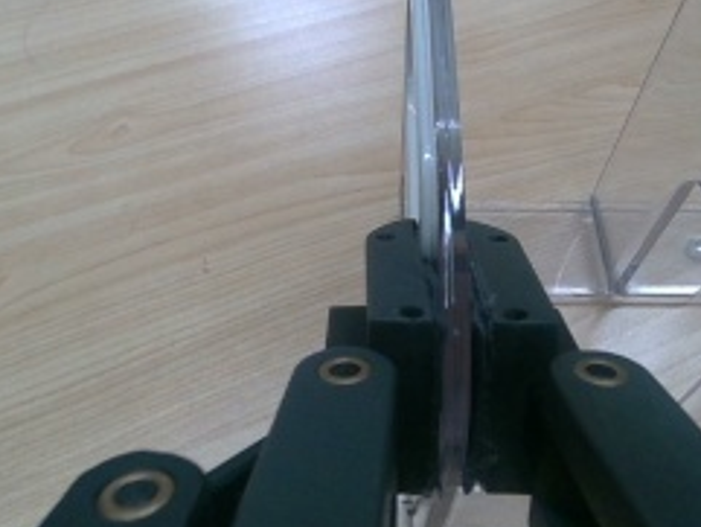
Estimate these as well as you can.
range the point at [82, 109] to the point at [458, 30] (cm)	18.9
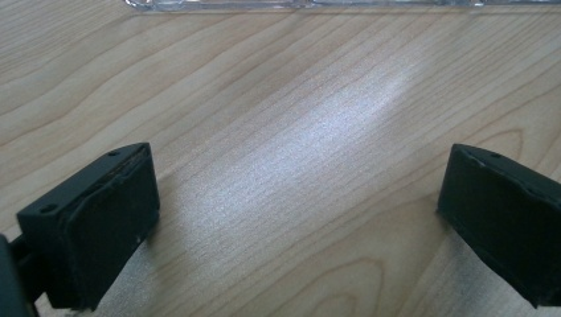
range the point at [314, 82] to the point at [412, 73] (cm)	4.2
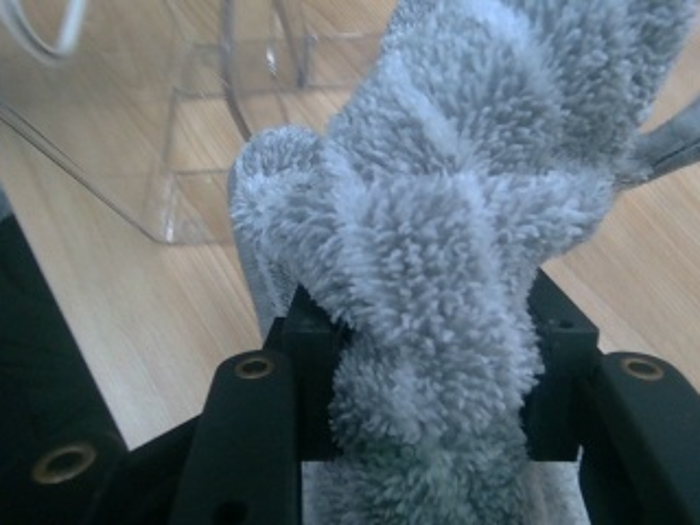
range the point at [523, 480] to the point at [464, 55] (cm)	6.9
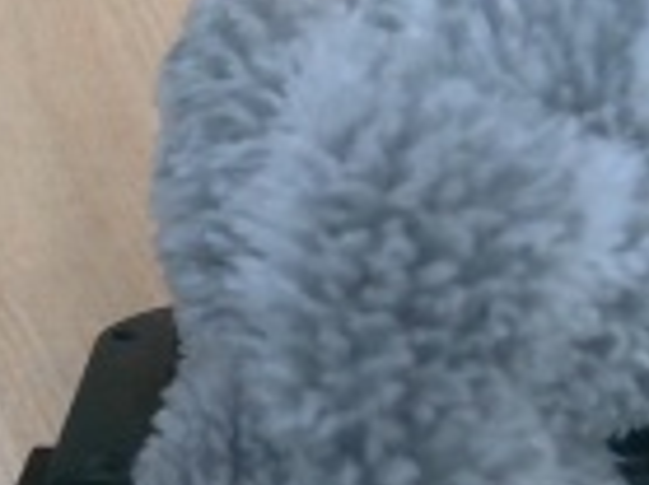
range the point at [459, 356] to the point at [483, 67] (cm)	2.2
